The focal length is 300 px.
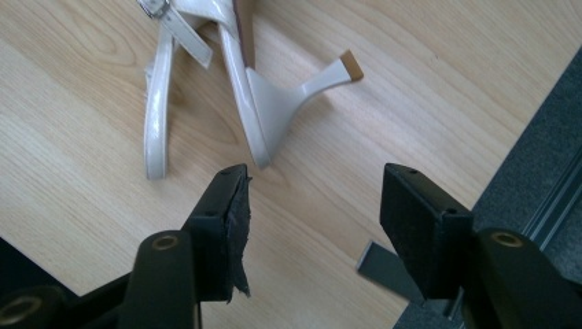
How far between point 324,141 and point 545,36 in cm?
17.7

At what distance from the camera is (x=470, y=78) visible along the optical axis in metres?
0.199

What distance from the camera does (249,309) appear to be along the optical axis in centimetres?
17.0

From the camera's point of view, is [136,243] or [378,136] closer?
[136,243]

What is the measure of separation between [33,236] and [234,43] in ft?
0.497

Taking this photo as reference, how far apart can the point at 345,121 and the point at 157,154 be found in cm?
11.0

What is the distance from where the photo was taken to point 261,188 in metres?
0.177

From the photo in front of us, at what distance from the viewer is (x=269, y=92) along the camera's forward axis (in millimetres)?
138

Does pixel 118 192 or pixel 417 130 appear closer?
pixel 118 192

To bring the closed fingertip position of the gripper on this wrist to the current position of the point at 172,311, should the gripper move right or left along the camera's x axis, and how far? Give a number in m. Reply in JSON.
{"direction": "left", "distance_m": 0.028}

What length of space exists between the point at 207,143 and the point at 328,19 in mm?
111

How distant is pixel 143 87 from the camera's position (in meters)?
0.175

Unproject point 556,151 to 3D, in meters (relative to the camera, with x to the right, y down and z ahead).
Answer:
(0.833, -0.040, 0.927)

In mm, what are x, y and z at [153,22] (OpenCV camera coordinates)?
(-83, -86, 180)

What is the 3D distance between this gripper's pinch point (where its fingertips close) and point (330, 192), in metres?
0.071

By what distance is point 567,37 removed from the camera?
0.687ft

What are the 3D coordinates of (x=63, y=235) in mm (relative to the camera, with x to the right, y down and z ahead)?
(-125, 39, 163)

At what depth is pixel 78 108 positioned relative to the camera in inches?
6.70

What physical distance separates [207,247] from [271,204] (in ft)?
0.348

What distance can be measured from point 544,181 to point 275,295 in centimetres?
108.4

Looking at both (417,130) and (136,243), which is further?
(417,130)

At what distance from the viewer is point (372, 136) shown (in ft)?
0.616

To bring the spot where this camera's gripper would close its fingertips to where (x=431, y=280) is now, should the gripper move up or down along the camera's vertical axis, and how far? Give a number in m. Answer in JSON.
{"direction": "down", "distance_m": 0.023}

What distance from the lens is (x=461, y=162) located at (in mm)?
192

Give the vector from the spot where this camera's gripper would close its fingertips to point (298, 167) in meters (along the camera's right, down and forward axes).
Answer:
(-0.004, -0.004, 0.068)
